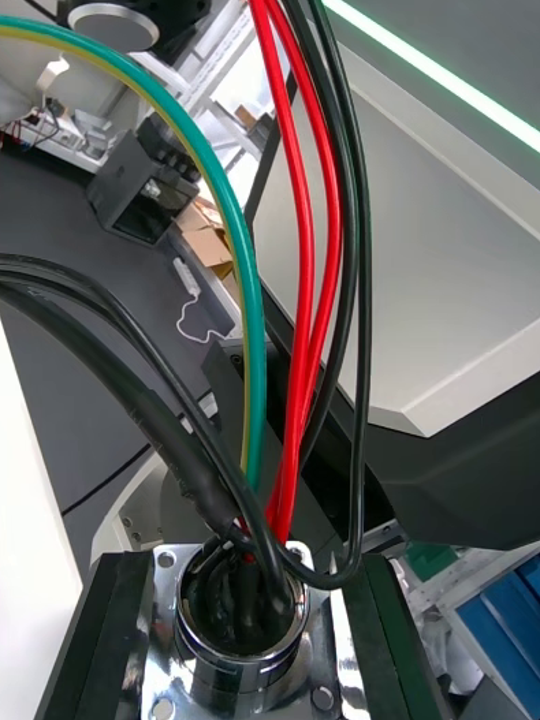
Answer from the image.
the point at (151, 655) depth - 10 cm
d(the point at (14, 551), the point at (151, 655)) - 41 cm
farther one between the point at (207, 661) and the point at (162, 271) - the point at (162, 271)
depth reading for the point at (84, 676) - 8 cm
